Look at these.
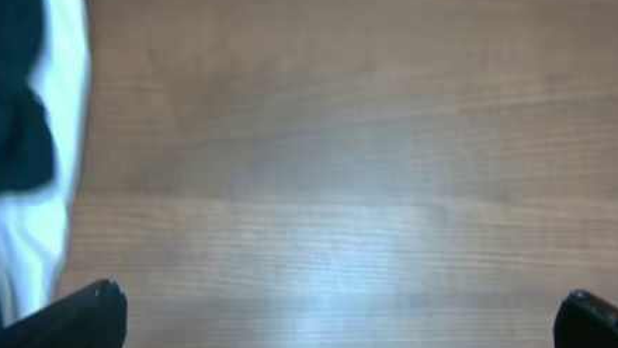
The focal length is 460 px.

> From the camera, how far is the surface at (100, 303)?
That's 9.1 cm.
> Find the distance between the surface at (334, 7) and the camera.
The depth is 40.9 cm.
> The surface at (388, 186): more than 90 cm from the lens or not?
No.
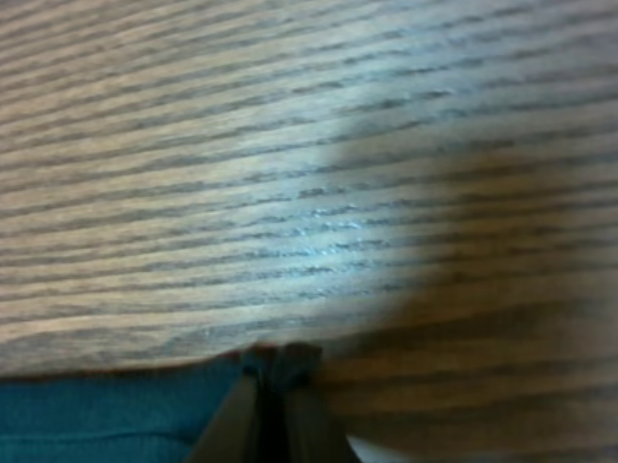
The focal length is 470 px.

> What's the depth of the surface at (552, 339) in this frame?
Depth: 8.9 cm.
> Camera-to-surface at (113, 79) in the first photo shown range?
Roughly 36.3 cm from the viewpoint.
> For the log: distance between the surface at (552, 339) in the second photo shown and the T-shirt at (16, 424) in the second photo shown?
Best guess: 12.2 cm.
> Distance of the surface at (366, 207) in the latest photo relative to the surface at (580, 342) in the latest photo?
I'd say 4.5 cm.
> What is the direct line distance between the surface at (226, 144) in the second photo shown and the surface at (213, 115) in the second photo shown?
Roughly 0.7 cm in a straight line.
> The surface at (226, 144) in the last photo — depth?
Approximately 9.7 cm.
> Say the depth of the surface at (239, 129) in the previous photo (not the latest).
35.9 cm or so.
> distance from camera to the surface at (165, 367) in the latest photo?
10.5 cm or so.
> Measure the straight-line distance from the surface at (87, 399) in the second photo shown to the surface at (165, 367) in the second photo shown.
I get 2.2 cm.
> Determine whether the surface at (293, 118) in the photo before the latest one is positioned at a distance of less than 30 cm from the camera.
No.
